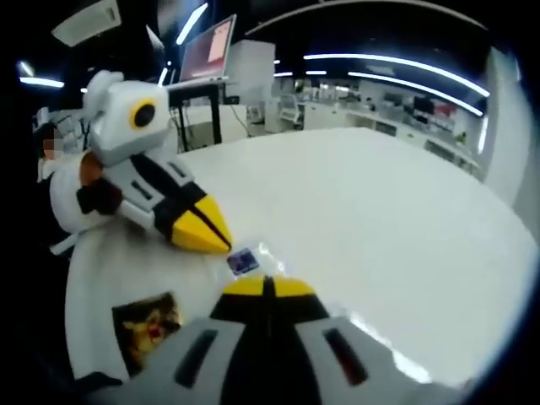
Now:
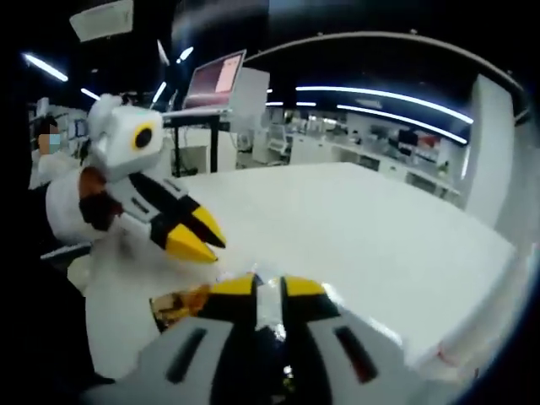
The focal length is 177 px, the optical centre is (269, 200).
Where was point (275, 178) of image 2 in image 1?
[280, 145]
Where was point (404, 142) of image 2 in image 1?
[420, 109]
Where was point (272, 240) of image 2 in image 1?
[267, 224]
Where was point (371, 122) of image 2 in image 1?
[385, 89]
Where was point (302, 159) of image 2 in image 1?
[315, 126]
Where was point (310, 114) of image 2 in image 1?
[321, 82]
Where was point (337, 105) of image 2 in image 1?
[348, 73]
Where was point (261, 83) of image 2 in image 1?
[266, 55]
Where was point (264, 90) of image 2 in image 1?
[271, 61]
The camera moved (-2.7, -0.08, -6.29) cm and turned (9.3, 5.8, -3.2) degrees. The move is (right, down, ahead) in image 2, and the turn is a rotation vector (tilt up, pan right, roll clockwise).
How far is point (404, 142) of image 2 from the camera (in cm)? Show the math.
In image 1: (420, 109)
Lens distortion: too large to triangulate
Depth ≈ 370.4 cm
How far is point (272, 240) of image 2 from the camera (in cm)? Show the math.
In image 1: (267, 224)
Lens distortion: small
Without the rotation = (267, 224) rotated by (-9.3, -5.8, 3.2) degrees = (246, 254)
Parallax in x = 246 − 272 = -26 px
Pixels from centre = 246 − 269 = -23 px
Depth = (focal length × move right − pixels from centre × move ahead) ÷ parallax = (177 × (-2.7) − (-23) × (-6.29)) ÷ (-26) = (-477.9 − 144.67) ÷ (-26) = -622.57 ÷ (-26) = 23.9 cm
